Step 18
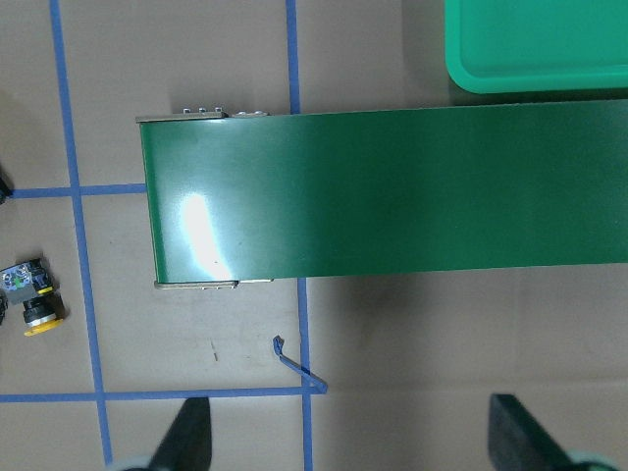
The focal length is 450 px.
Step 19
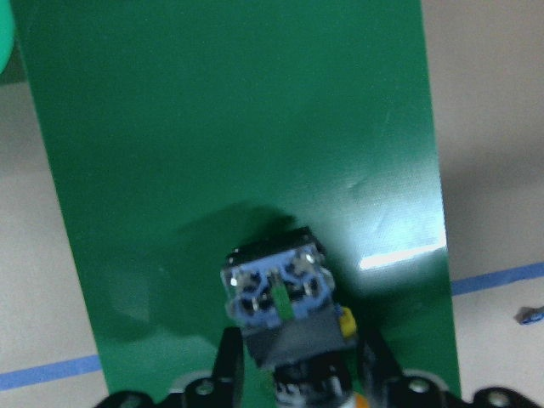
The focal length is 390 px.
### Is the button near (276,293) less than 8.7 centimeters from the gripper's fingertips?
yes

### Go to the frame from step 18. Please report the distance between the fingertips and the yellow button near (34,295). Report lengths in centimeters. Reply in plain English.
The yellow button near (34,295) is located 44.4 centimeters from the end effector's fingertips.

